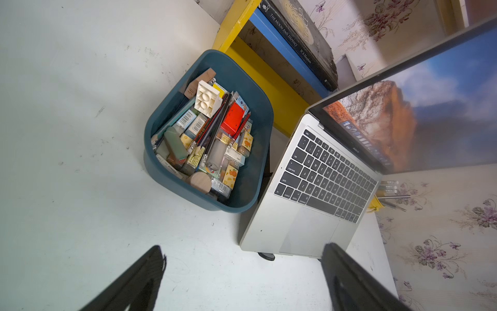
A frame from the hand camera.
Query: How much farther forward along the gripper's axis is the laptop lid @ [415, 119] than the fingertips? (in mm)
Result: Something like 183 mm.
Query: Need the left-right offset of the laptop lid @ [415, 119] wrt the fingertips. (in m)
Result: 0.245 m right, more or less.
